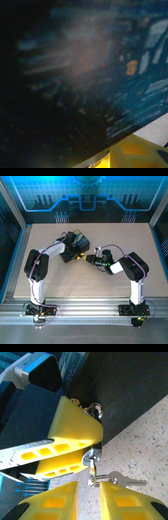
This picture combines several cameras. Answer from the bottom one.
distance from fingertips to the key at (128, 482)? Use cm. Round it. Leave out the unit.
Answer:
3
